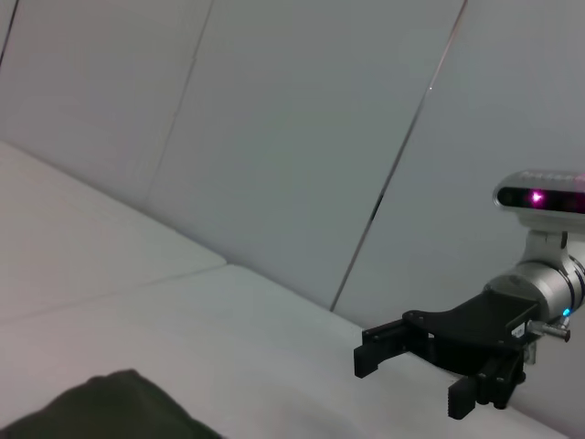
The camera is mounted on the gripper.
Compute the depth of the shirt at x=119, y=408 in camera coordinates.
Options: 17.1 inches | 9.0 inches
17.1 inches
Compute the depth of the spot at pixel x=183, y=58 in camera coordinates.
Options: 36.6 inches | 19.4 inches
36.6 inches
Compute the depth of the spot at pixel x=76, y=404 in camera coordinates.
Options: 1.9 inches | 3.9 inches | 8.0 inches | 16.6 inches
16.6 inches
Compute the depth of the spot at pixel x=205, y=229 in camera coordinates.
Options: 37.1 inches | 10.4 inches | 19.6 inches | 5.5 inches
37.1 inches
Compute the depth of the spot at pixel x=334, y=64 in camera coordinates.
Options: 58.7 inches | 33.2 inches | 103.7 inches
33.2 inches
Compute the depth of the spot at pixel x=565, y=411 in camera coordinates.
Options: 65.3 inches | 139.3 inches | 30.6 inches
30.6 inches
